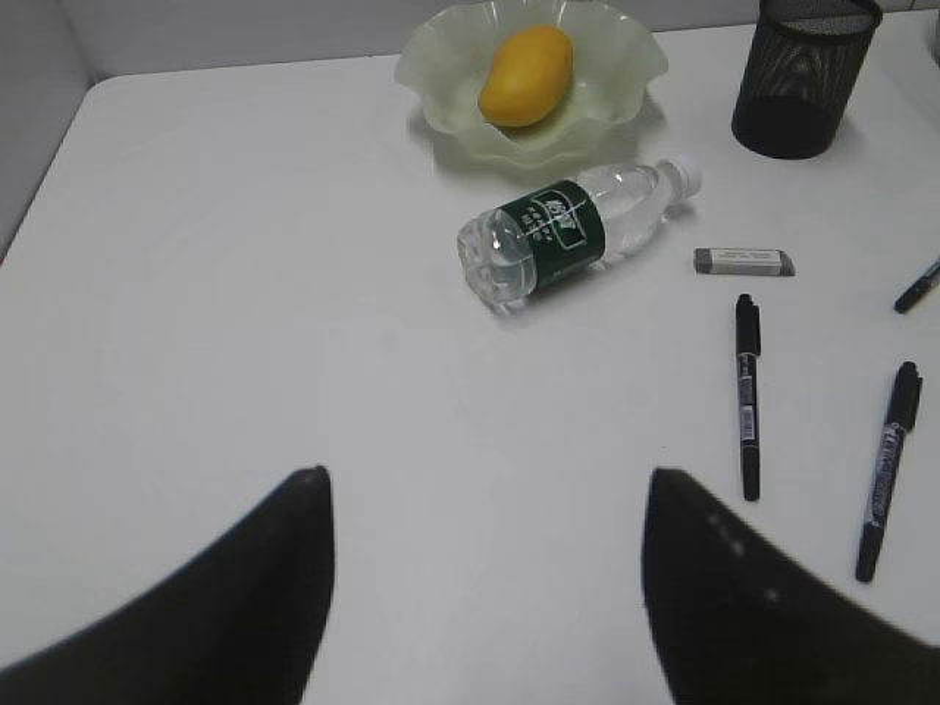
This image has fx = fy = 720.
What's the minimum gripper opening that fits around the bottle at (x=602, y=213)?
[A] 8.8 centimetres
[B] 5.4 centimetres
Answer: B
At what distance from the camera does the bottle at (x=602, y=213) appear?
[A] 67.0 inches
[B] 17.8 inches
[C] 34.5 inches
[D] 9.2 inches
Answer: B
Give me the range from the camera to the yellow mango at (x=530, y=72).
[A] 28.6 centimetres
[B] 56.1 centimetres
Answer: B
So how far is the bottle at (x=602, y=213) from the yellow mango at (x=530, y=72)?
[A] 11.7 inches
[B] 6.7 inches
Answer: B
